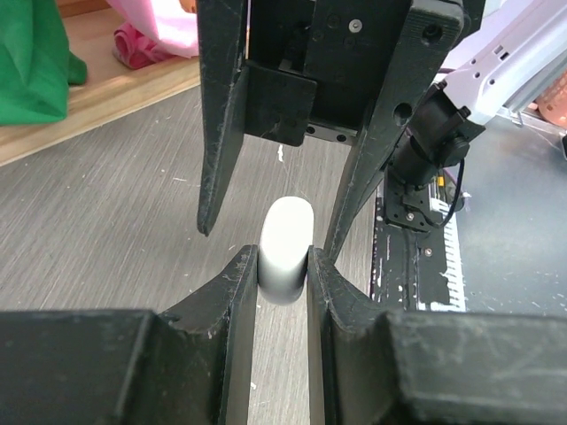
- the spot at x=18, y=277 distance from viewpoint (centimetres): 33.7
- the spot at x=94, y=360 distance from viewpoint (centimetres): 3.2
- the spot at x=127, y=158 distance from viewpoint (centimetres): 44.0
- the spot at x=426, y=372 distance from viewpoint (centimetres): 3.2
- the spot at x=158, y=14 distance from viewpoint (centimetres): 37.7
- the spot at x=374, y=33 distance from viewpoint (centimetres): 15.3
